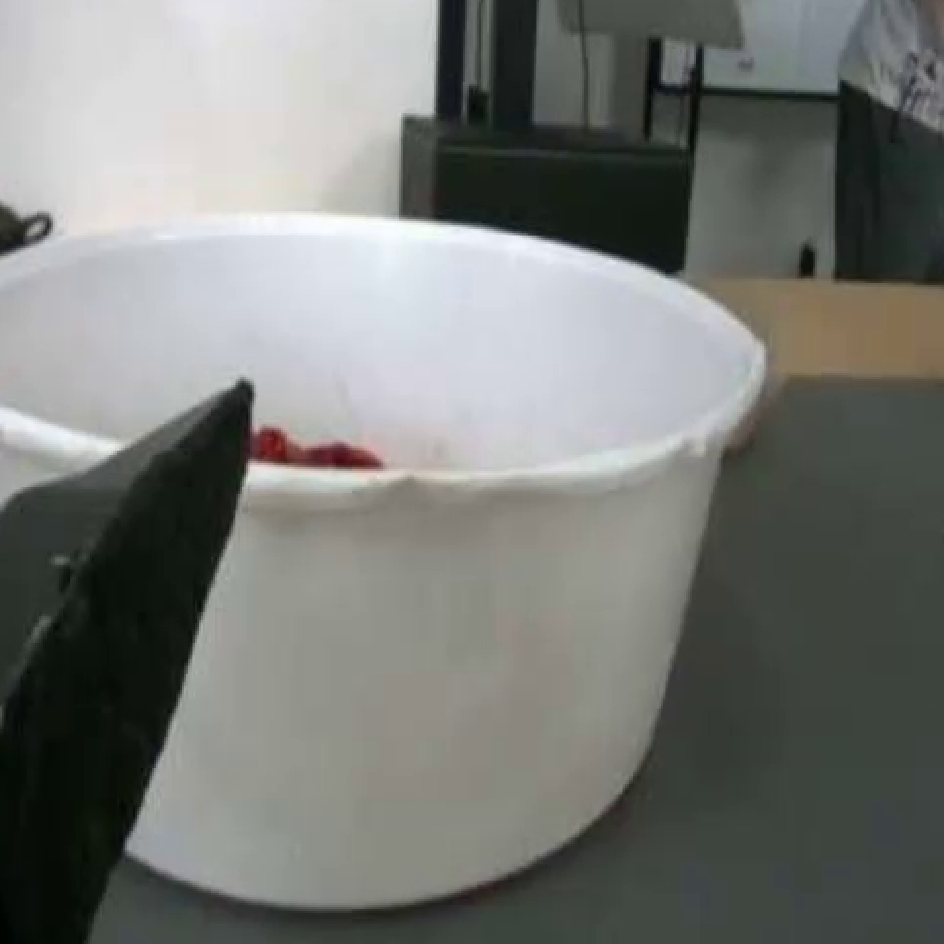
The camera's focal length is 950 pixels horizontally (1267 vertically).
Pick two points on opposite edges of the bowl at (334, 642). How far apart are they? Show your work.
Physical size ≈ 21.4 cm
Opposite edges: (334, 215), (334, 911)
Size in the image = 911 - 215 = 696 px
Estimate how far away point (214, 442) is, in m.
0.12
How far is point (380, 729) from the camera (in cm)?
19.8
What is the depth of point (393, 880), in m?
0.22
